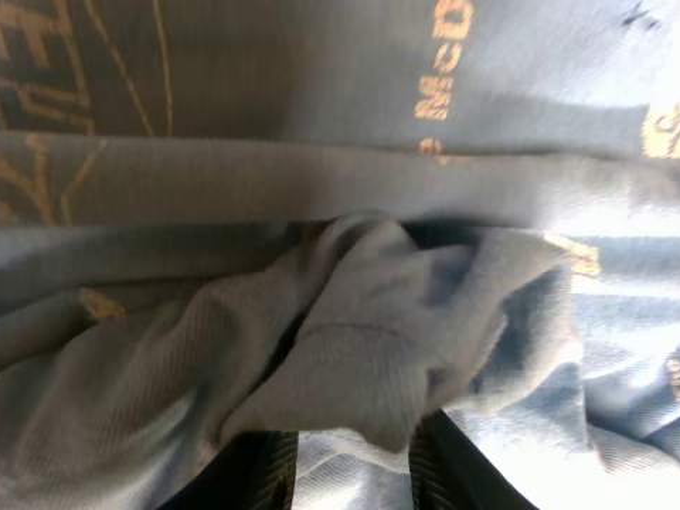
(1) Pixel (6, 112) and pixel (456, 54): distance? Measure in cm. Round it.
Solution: 7 cm
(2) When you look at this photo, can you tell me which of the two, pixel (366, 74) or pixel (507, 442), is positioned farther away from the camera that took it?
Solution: I think pixel (507, 442).
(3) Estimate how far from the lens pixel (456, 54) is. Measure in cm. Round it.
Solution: 8 cm from the camera.
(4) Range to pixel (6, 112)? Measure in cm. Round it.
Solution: 7 cm from the camera.
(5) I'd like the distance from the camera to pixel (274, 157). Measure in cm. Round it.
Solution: It's roughly 7 cm from the lens.
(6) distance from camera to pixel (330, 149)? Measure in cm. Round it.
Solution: The camera is 7 cm from pixel (330, 149).
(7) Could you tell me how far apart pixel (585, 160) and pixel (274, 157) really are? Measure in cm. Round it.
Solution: Best guess: 6 cm.
